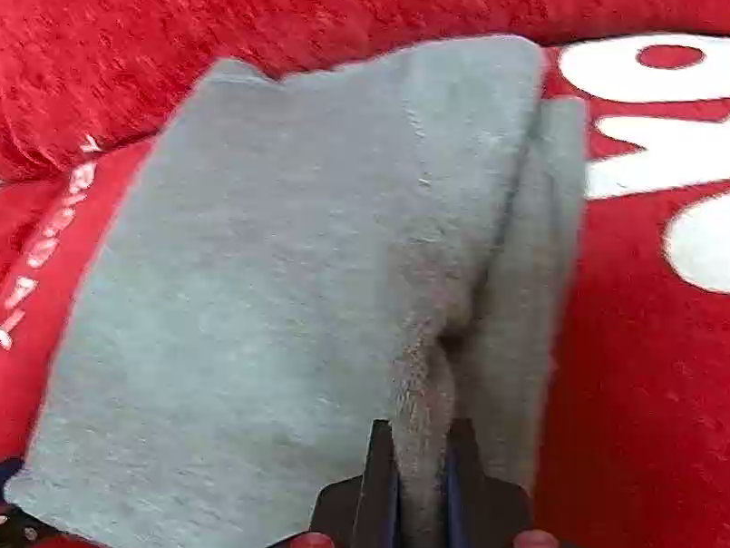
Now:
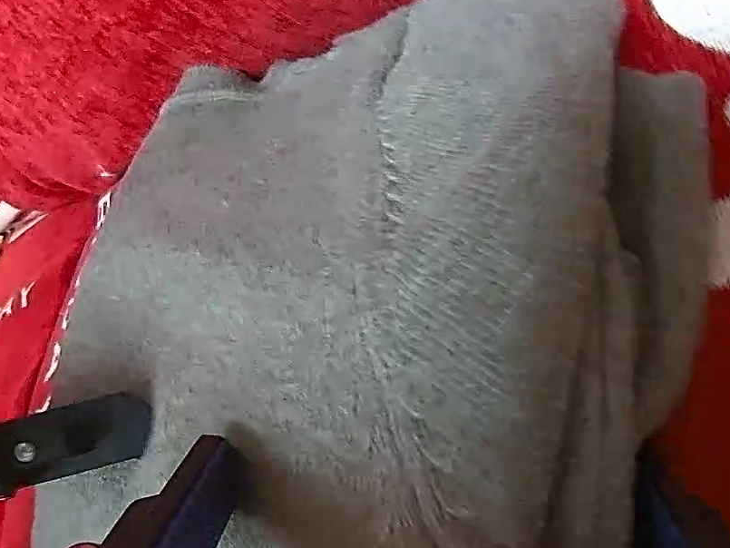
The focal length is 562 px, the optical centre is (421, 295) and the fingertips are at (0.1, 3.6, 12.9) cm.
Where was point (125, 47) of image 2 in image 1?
[185, 30]
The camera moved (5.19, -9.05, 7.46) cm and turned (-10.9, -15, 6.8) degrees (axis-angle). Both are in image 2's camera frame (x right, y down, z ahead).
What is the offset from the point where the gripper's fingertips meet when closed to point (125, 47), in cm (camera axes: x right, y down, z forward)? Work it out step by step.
Same point in image 1: (185, 30)
Lens distortion: significant, but it mostly cancels in the depth
Corrected for the turn = (185, 30) rotated by (10.9, 15, -6.8) degrees = (293, -62)
Disparity in x = 293 - 125 = 168 px
Pixels from centre = 293 - 421 = -128 px
Depth = (focal length × move right - pixels from centre × move ahead) / disparity = (562 × 5.19 - (-128) × 7.46) / 168 = (2916.78 - (-954.88)) / 168 = 3871.66 / 168 = 23.0 cm
Right of the camera ≈ -14.6 cm
Down from the camera ≈ -12.2 cm
From the fingertips = (right, down, depth) - fingertips = (-14.6, -12.2, 23.0) - (0.1, 3.6, 12.9) = (-14.7, -15.8, 10.1) cm
Between the fingers? no
